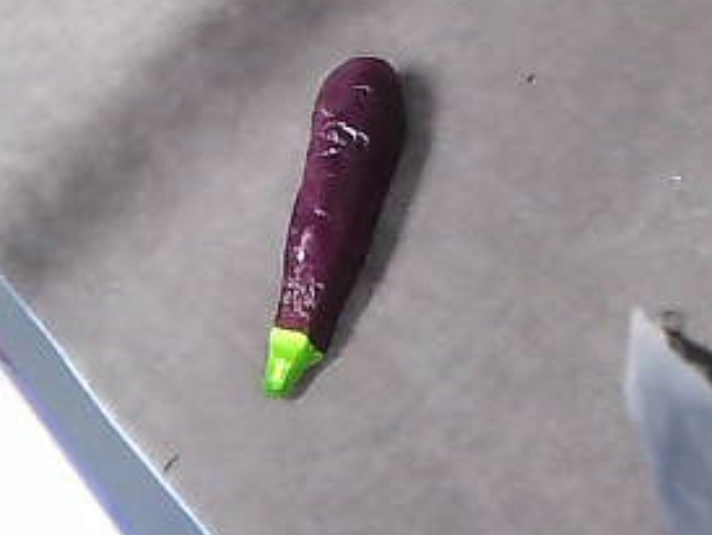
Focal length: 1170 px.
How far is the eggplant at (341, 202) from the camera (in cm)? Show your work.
Real size ≈ 15.4 cm
Edge pixels: (305, 373), (373, 58)
Size in the image = √((373 - 305)² + (373 - 58)²) = 322 px
Distance = focal length · real size / size in the image = 1170 · 15.4 / 322 = 56.0 cm
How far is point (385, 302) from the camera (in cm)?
53.5
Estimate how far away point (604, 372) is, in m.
0.47
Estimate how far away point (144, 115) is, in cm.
67.3
